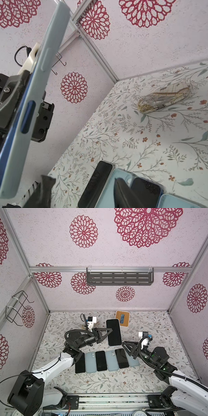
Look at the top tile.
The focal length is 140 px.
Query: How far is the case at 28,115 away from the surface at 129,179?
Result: 35.7 centimetres.
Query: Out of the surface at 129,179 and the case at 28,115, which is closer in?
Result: The case at 28,115.
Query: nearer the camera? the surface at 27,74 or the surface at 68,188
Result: The surface at 27,74.
